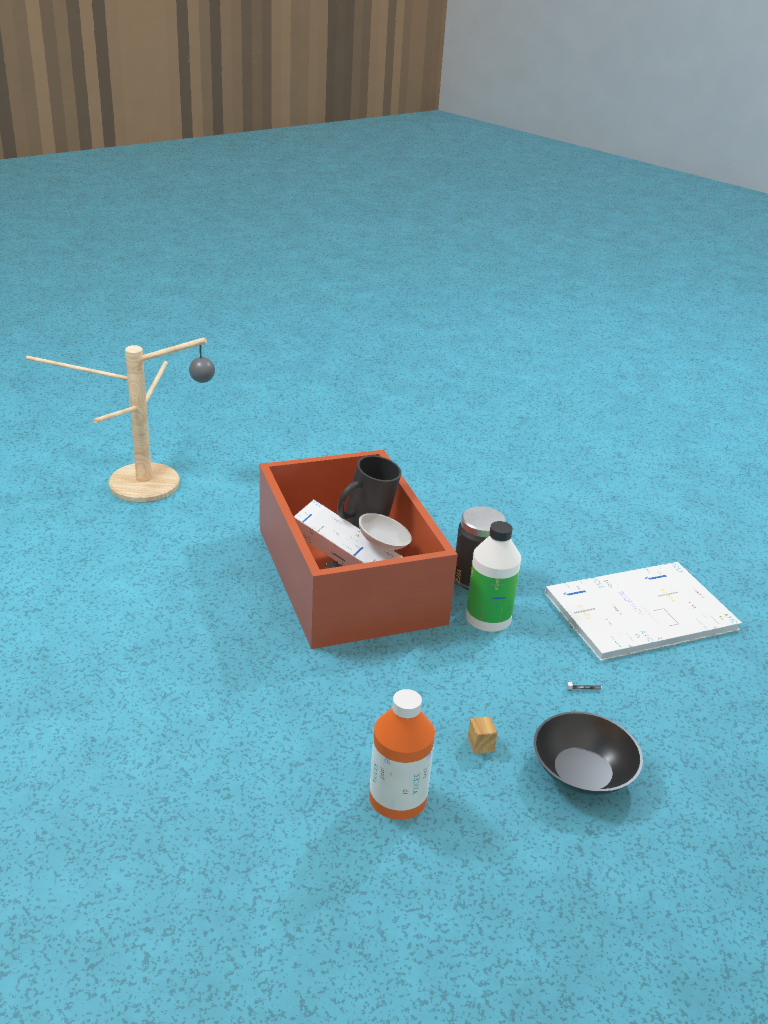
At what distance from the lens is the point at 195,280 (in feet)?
8.280

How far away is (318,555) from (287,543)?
13.3 cm

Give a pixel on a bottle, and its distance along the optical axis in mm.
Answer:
(401, 758), 1045 mm

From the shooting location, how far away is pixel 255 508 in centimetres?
162.1

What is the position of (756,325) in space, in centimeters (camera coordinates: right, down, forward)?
(93.1, -46.6, 248.6)

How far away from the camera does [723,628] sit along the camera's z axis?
4.621ft

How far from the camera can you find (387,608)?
1338 mm

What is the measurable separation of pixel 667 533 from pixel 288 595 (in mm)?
641

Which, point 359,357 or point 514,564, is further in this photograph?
point 359,357

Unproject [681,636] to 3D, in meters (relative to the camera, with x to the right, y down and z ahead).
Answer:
(0.414, 0.173, 1.384)

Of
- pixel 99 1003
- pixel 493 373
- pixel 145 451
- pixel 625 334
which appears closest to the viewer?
pixel 99 1003

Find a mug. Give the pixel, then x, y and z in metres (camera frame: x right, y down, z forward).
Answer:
(370, 489), at (-0.019, -0.032, 1.410)

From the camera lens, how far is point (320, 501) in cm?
156.3

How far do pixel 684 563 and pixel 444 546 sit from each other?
446 mm

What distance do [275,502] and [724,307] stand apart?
64.63 inches

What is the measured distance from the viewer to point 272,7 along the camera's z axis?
390.3 cm

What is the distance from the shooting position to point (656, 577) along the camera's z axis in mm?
1498

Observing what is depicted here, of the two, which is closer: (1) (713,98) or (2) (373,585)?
(2) (373,585)

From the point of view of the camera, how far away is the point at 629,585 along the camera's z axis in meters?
1.476
